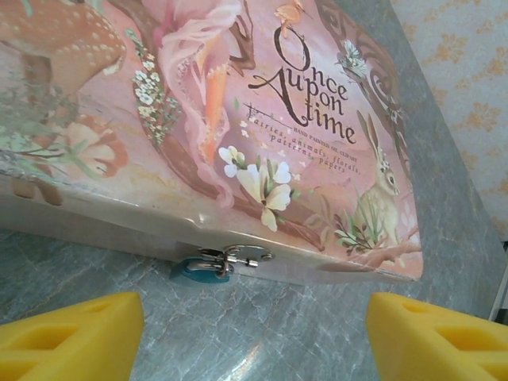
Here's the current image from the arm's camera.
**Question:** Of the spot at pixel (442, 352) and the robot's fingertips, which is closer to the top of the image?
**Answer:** The robot's fingertips are closer to the top edge than the spot at pixel (442, 352).

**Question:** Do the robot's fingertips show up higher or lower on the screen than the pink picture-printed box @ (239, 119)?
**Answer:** In the frame, the robot's fingertips appear lower than the pink picture-printed box @ (239, 119).

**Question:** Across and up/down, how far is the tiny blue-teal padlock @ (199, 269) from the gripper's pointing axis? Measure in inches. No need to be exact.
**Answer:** Move 1 in left and 1 in down.

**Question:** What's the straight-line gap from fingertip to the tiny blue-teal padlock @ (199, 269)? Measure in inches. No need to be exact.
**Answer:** I estimate 2 in.

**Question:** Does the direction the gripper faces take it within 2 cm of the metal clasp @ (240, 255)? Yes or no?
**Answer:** Yes.

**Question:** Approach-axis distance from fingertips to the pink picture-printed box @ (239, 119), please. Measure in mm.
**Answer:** Looks like 59 mm.

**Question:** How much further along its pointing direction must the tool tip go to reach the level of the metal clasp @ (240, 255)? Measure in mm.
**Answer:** About 31 mm along the axis.

